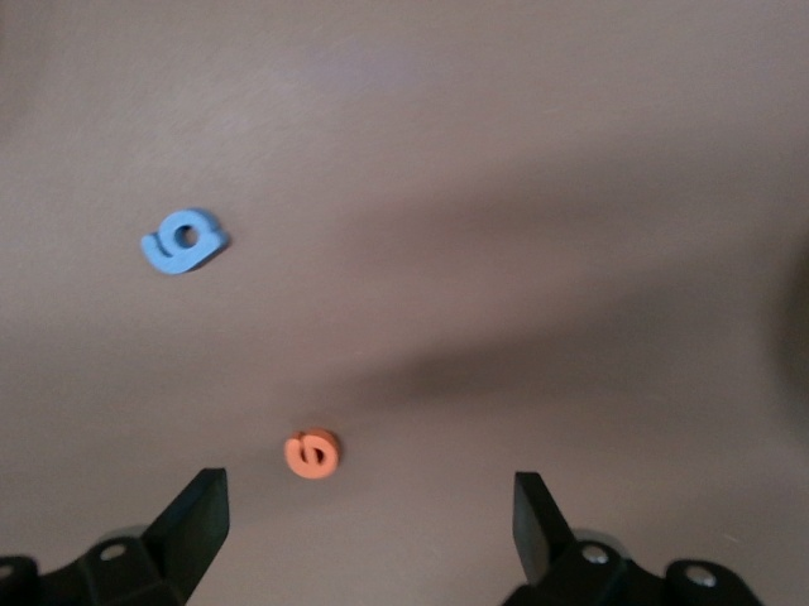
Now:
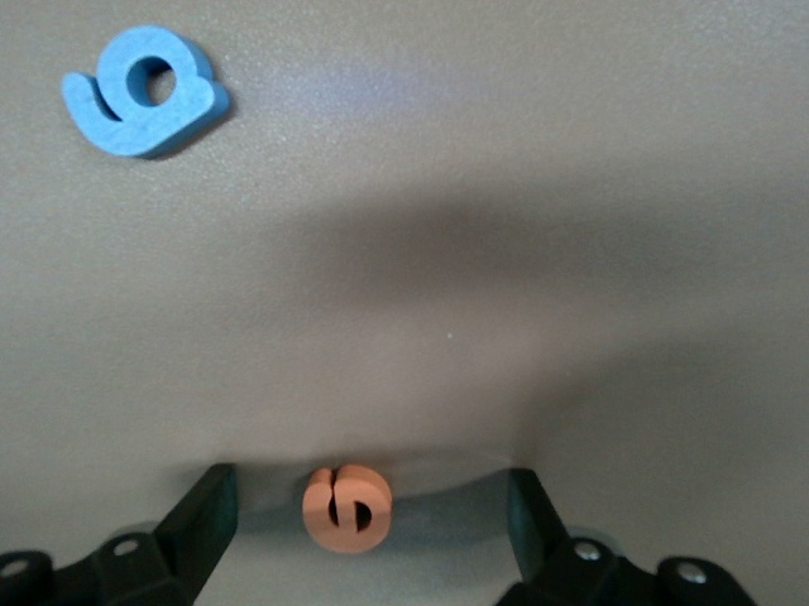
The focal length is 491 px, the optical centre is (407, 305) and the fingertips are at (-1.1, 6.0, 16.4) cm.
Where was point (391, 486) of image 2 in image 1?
[336, 437]
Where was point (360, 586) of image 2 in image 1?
[326, 498]
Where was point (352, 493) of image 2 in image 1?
[312, 444]
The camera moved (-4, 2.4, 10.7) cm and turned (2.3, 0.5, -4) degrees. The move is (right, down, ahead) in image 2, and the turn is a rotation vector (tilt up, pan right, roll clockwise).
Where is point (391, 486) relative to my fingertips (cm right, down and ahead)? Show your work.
Same point in image 1: (336, 437)
Lens distortion: small
Corrected for the turn = (336, 437) rotated by (-2.3, -0.5, 4) degrees = (321, 453)
Parallax in x = 321 - 391 = -70 px
Pixels from centre = 321 - 407 = -86 px
Depth = (focal length · move right - pixels from centre · move ahead) / parallax = (491 · (-4) - (-86) · 10.7) / (-70) = (-1964 - (-920.2)) / (-70) = -1043.8 / (-70) = 14.9 cm
Right of the camera = (x - centre x) · depth / focal length = (391 - 407) · 14.9 / 491 = -0.5 cm
Down from the camera = (y - centre y) · depth / focal length = (486 - 305) · 14.9 / 491 = 5.5 cm
Offset = (right, down, depth) - fingertips = (-0.5, 5.5, 14.9) - (-1.1, 6.0, 16.4) = (0.6, -0.5, -1.5) cm
Between the fingers? yes
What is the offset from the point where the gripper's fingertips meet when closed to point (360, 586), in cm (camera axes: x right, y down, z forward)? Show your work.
Same point in image 1: (326, 498)
Lens distortion: small
Corrected for the turn = (326, 498) rotated by (-2.3, -0.5, 4) degrees = (306, 515)
Parallax in y = 515 - 586 = -71 px
Pixels from centre = 515 - 305 = 210 px
Depth = (focal length · move down - pixels from centre · move ahead) / parallax = (491 · 2.4 - 210 · 10.7) / (-71) = (1178.4 - 2247) / (-71) = -1068.6 / (-71) = 15.1 cm
Right of the camera ≈ -1.5 cm
Down from the camera ≈ 8.8 cm
Offset = (right, down, depth) - fingertips = (-1.5, 8.8, 15.1) - (-1.1, 6.0, 16.4) = (-0.4, 2.8, -1.3) cm
Between the fingers? no
